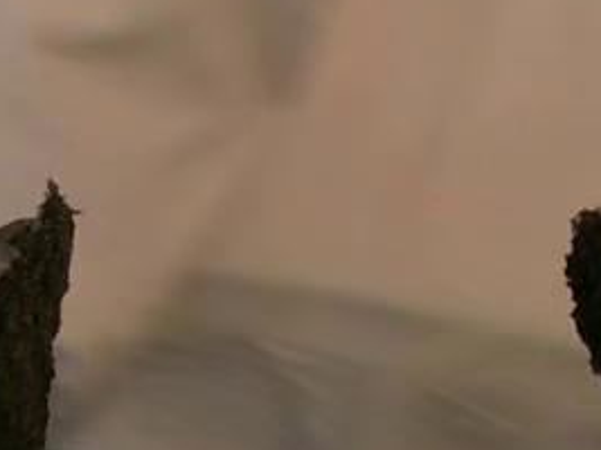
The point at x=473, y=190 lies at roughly 42.0cm from the camera.
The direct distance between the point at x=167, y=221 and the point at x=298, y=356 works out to 11.3cm.
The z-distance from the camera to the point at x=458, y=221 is 41.2cm.
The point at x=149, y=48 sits 32.2cm from the camera.
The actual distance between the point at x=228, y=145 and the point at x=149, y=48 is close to 5.8cm.
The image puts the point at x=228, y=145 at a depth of 36.3cm.
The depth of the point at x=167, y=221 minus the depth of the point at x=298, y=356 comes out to -8.3cm.
